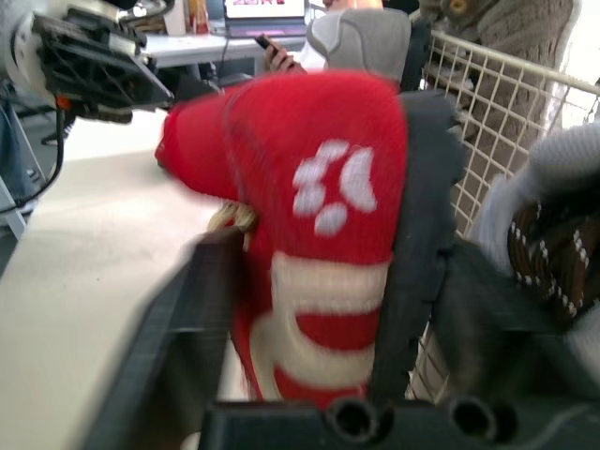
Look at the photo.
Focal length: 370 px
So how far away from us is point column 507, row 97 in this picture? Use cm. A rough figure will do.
From where the picture was taken, point column 507, row 97 is about 19 centimetres away.

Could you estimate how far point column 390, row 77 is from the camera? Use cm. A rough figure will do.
Seen from the camera, point column 390, row 77 lies at a depth of 20 centimetres.

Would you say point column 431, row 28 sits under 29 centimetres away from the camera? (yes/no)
yes

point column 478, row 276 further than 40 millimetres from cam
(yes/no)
yes

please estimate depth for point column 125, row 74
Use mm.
In camera coordinates, point column 125, row 74 has a depth of 187 millimetres.

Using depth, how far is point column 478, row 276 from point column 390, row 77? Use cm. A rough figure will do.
The real-world distance between point column 478, row 276 and point column 390, row 77 is approximately 16 centimetres.

